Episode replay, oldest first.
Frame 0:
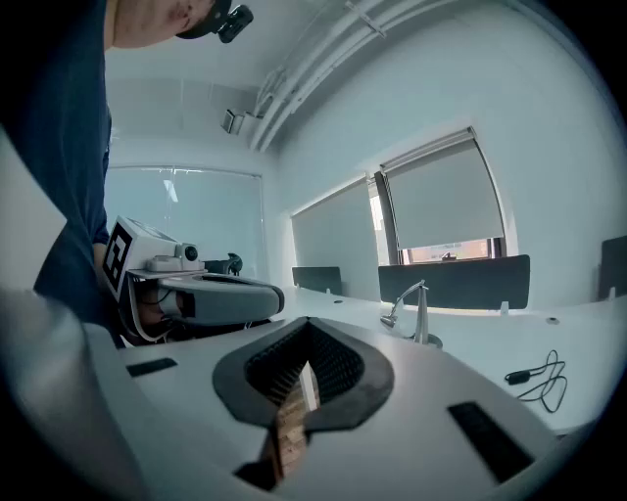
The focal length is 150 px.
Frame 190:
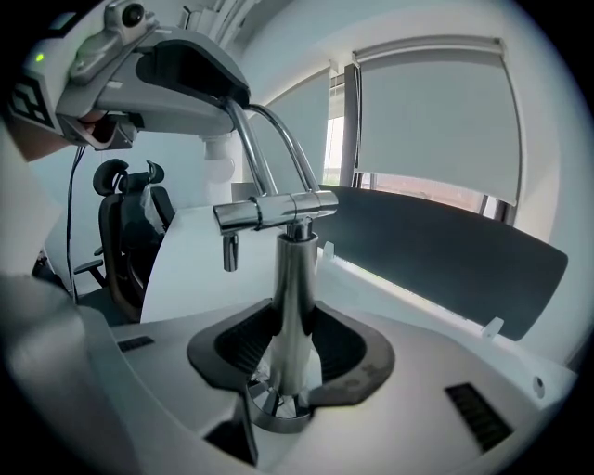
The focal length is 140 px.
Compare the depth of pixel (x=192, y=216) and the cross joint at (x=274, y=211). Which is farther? pixel (x=192, y=216)
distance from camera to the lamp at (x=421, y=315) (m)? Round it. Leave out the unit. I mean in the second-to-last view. 0.4
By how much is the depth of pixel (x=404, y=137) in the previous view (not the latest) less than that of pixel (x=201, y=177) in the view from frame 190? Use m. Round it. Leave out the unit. 0.6
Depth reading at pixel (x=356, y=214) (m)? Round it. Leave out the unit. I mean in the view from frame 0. 1.2
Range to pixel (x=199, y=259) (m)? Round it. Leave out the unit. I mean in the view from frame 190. 0.4
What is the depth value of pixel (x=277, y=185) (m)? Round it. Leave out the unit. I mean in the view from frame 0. 2.0
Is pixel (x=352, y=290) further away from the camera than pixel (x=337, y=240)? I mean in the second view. no
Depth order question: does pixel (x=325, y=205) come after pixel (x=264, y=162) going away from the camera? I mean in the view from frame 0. no
